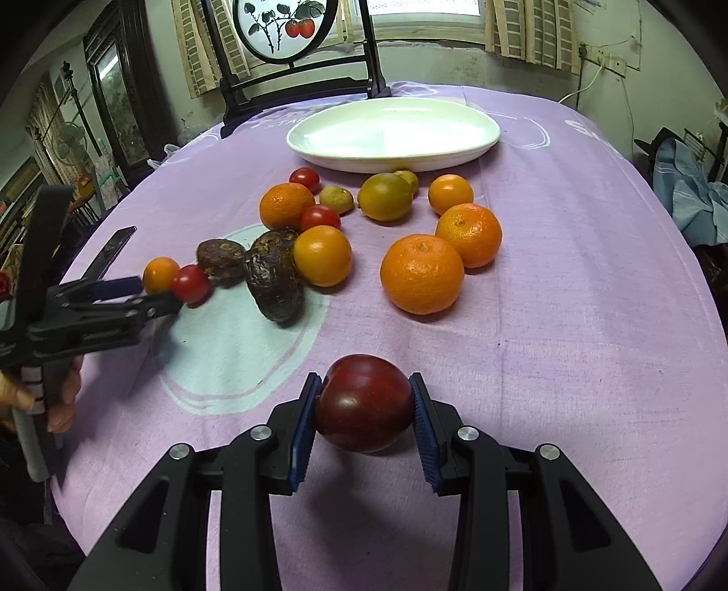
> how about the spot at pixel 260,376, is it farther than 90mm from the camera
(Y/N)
Y
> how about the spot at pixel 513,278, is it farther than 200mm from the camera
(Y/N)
N
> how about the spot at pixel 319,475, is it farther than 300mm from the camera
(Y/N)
N
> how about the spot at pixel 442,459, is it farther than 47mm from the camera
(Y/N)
Y
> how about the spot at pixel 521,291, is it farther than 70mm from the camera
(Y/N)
Y
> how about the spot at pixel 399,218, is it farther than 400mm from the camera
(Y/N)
N
